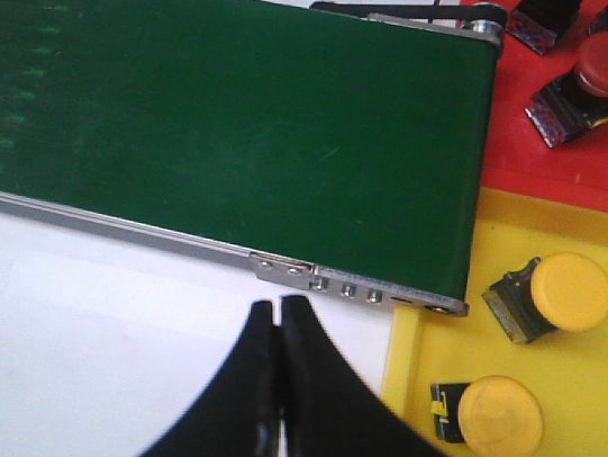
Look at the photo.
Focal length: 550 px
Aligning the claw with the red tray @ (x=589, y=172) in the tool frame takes 199 mm right and 45 mm down.
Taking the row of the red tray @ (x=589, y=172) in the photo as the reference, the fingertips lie below it.
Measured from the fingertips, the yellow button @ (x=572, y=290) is 208 mm away.
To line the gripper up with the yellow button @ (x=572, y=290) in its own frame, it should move 139 mm right and 69 mm down.
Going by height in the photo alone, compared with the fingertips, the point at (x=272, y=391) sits lower.
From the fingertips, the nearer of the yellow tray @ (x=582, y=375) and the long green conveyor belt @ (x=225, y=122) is the long green conveyor belt.
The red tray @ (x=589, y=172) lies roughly 321 mm from the fingertips.
